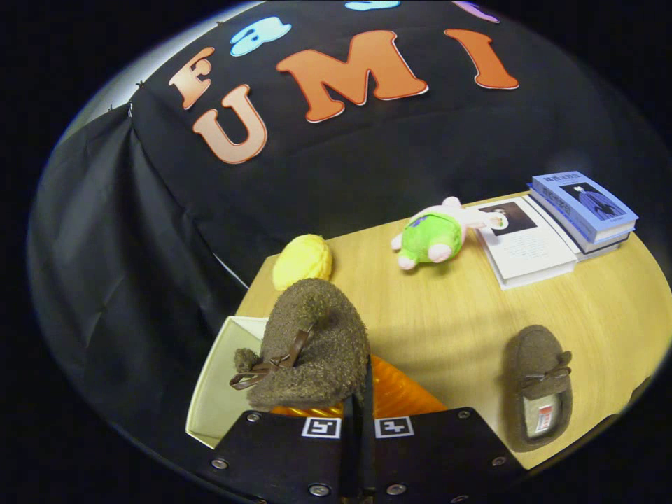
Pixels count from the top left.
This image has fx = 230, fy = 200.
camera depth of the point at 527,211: 0.385 m.
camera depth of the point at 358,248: 0.621 m.
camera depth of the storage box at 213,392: 0.219 m.
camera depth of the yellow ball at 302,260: 0.518 m.
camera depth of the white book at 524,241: 0.328 m.
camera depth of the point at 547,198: 0.334 m.
